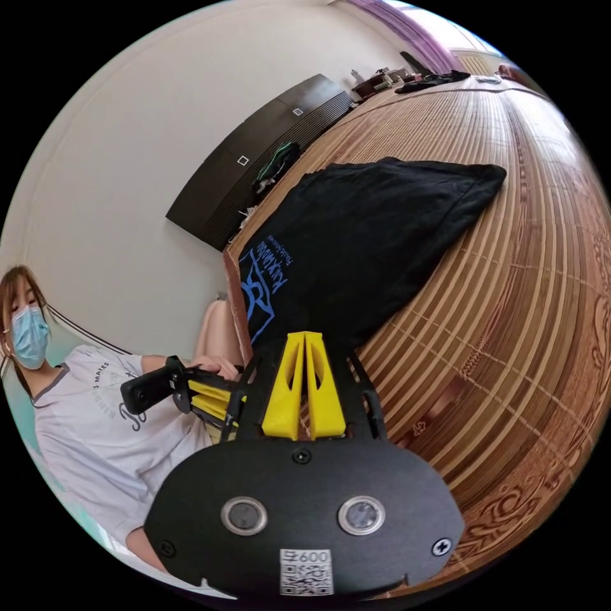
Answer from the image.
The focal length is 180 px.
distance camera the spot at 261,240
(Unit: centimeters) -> 67.5 centimeters.
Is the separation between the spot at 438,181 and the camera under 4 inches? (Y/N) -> N.
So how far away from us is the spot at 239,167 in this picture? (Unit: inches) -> 55.3 inches.
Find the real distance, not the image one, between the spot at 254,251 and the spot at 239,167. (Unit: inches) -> 60.0 inches.
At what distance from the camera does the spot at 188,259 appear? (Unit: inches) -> 68.7 inches.
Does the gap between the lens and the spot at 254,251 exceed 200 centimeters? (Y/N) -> N.
